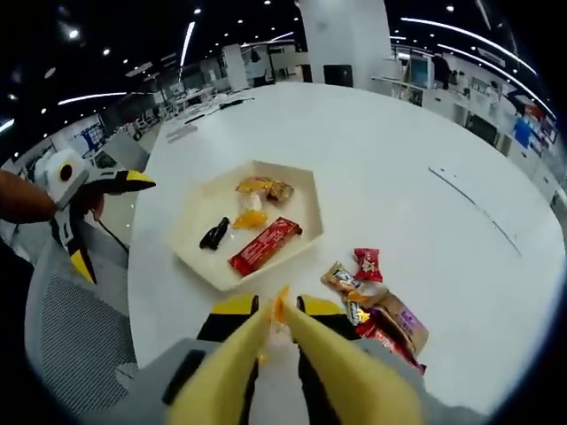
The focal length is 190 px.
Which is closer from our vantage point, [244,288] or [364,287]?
[364,287]

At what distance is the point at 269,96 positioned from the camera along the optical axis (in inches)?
36.31

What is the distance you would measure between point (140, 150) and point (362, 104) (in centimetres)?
160.4

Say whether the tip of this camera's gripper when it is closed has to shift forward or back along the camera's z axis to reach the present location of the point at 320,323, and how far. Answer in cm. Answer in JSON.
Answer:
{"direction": "back", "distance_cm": 6.0}

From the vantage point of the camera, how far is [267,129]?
19.83 inches

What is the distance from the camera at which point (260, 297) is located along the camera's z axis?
18.2 cm

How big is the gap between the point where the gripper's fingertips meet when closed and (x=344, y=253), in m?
0.098

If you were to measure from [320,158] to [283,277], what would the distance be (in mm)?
247

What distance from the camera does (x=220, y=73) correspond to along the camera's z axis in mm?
4546

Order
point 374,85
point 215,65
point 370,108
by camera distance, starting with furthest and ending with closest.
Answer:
1. point 215,65
2. point 374,85
3. point 370,108

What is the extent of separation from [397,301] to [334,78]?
111.43 inches

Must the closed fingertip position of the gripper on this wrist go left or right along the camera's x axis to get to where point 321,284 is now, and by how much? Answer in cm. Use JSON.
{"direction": "right", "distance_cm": 3.1}

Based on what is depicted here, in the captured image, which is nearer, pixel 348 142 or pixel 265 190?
pixel 265 190

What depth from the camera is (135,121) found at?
14.424 feet

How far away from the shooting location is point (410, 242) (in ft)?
0.633

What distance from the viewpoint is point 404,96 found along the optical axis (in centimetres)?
204.4

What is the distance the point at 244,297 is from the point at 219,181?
0.774 ft

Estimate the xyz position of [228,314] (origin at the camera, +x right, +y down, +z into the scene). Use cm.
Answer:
(-2.6, 5.1, 8.2)

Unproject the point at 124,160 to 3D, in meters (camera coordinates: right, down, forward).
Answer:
(-1.085, -0.376, 0.920)

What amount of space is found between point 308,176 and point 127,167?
128.7 cm

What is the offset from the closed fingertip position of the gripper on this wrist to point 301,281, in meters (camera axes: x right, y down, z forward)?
(0.011, 0.015, 0.061)

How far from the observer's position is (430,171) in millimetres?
279

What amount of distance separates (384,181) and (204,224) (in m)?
0.296

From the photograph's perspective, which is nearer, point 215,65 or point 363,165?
point 363,165

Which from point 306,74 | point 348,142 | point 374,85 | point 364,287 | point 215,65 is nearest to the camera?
point 364,287

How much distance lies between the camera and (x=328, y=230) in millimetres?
229

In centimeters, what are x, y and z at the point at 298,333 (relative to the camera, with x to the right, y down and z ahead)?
(0.8, 5.6, 7.5)
